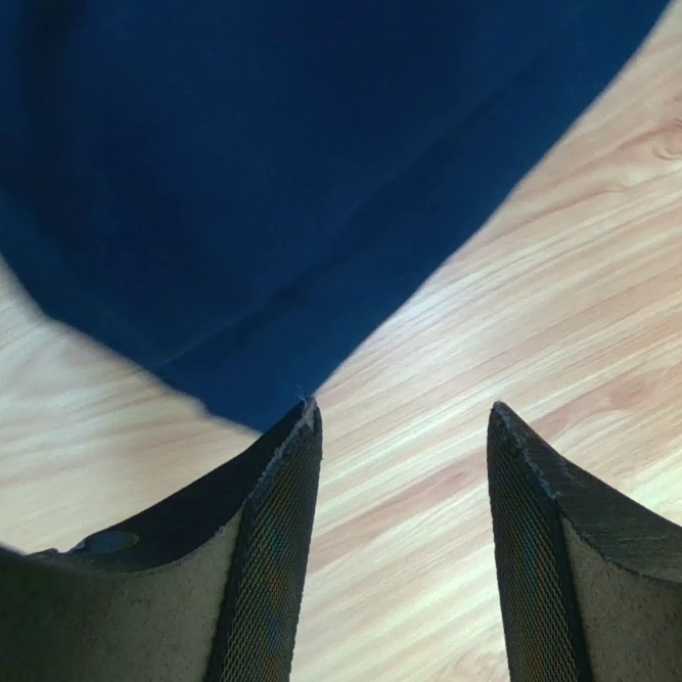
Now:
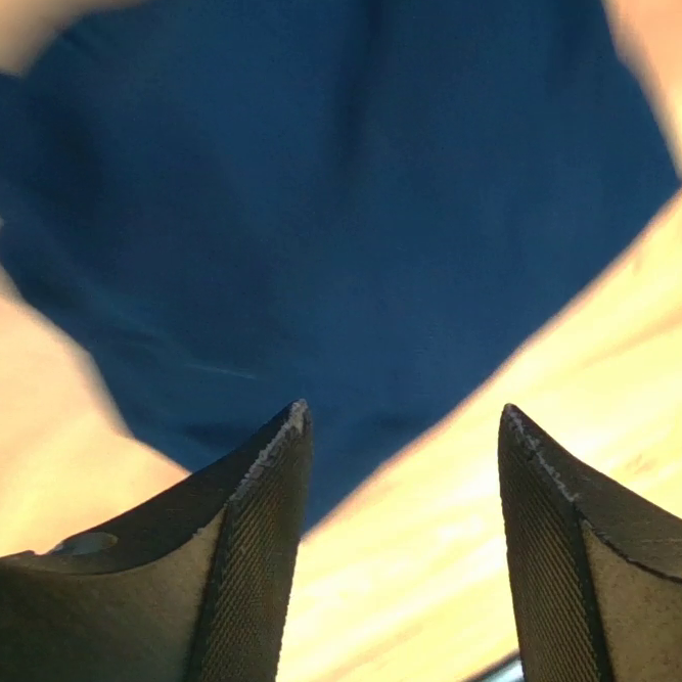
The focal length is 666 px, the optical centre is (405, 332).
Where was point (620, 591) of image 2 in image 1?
on the gripper
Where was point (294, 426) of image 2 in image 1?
on the gripper
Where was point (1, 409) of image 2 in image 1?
out of view
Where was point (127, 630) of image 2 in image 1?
on the gripper
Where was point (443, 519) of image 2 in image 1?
out of view
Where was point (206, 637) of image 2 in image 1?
on the gripper
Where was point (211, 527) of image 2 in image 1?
on the gripper
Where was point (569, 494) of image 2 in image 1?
on the gripper
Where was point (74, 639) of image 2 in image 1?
on the gripper
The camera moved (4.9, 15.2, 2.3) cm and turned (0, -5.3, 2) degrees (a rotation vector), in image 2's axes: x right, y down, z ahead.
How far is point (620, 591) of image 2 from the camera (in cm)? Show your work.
Match in image 1: it moves with the camera, so can't triangulate
Depth by eye: about 6.3 cm
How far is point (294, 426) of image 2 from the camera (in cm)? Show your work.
Match in image 1: it moves with the camera, so can't triangulate
Depth by eye: about 12.8 cm
